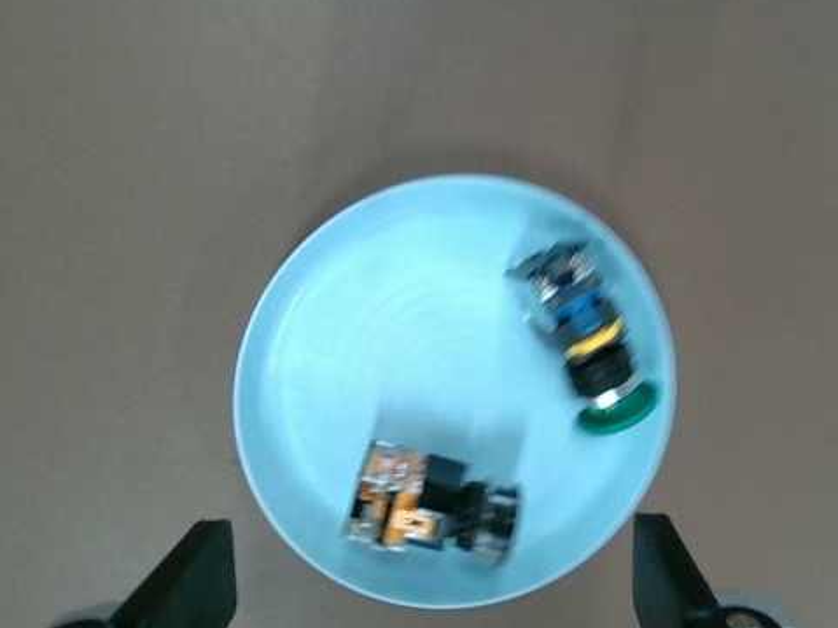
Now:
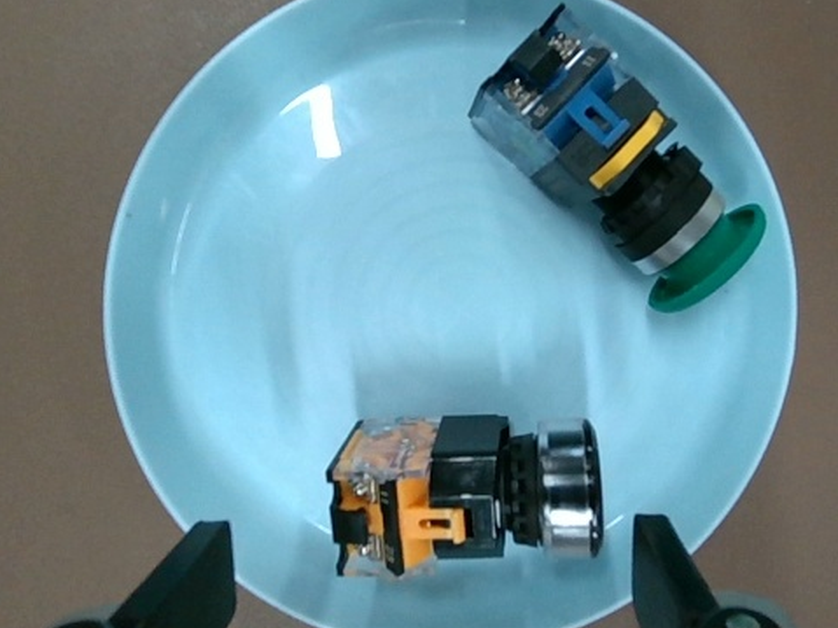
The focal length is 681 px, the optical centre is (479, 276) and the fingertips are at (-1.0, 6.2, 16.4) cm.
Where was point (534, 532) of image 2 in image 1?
[471, 543]
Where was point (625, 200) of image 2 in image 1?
[585, 365]
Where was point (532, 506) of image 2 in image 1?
[475, 527]
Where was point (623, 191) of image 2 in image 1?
[587, 361]
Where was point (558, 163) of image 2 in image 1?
[555, 332]
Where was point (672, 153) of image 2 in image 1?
[619, 346]
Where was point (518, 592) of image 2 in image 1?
[436, 575]
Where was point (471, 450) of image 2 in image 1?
[445, 483]
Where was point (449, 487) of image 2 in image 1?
[428, 502]
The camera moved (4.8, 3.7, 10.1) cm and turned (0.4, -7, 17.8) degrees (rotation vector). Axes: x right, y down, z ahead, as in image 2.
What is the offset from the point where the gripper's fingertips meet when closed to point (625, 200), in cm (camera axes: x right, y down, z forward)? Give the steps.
Same point in image 1: (585, 365)
Lens distortion: small
Without the rotation = (585, 365) rotated by (-0.4, 7, -17.8) degrees = (695, 322)
Parallax in y = 322 - 200 = 122 px
Pixels from centre = 322 - 276 = 46 px
Depth = (focal length * move down - pixels from centre * move ahead) / parallax = (681 * 3.7 - 46 * 10.1) / 122 = (2519.7 - 464.6) / 122 = 2055.1 / 122 = 16.8 cm
Right of the camera = (x - centre x) * depth / focal length = (625 - 479) * 16.8 / 681 = 3.6 cm
Down from the camera = (y - centre y) * depth / focal length = (200 - 276) * 16.8 / 681 = -1.9 cm
Offset = (right, down, depth) - fingertips = (3.6, -1.9, 16.8) - (-1.0, 6.2, 16.4) = (4.6, -8.1, 0.4) cm
Between the fingers? no
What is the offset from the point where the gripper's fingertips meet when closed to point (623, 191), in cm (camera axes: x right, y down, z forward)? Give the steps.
Same point in image 1: (587, 361)
Lens distortion: small
Without the rotation = (587, 361) rotated by (-0.4, 7, -17.8) degrees = (696, 317)
Parallax in y = 317 - 191 = 126 px
Pixels from centre = 317 - 276 = 41 px
Depth = (focal length * move down - pixels from centre * move ahead) / parallax = (681 * 3.7 - 41 * 10.1) / 126 = (2519.7 - 414.1) / 126 = 2105.6 / 126 = 16.7 cm
Right of the camera = (x - centre x) * depth / focal length = (623 - 479) * 16.7 / 681 = 3.5 cm
Down from the camera = (y - centre y) * depth / focal length = (191 - 276) * 16.7 / 681 = -2.1 cm
Offset = (right, down, depth) - fingertips = (3.5, -2.1, 16.7) - (-1.0, 6.2, 16.4) = (4.5, -8.3, 0.3) cm
Between the fingers? no
